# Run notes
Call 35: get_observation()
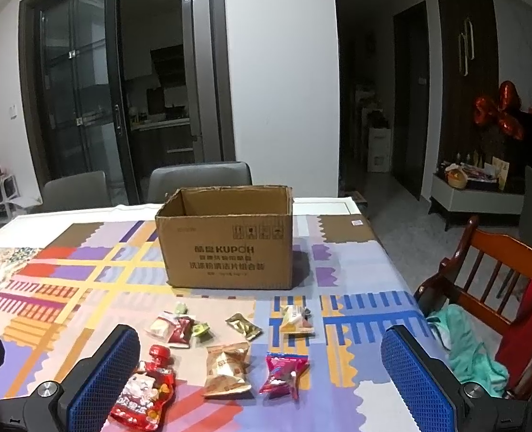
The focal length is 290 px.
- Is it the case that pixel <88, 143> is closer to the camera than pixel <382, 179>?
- yes
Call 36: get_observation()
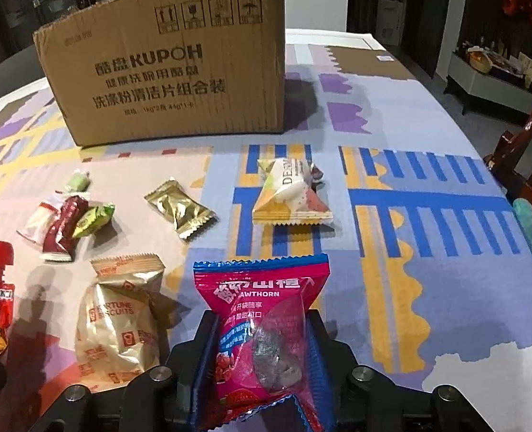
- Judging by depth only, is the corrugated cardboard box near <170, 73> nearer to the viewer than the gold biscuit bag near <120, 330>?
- no
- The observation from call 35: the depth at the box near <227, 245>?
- about 0.48 meters
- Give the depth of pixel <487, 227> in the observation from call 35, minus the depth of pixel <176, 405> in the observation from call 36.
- 2.11 meters
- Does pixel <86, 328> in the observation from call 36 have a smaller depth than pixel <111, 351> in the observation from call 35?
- no
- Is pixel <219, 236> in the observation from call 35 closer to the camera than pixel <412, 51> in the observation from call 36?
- yes
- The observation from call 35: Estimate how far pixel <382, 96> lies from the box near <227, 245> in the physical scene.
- about 3.85 meters
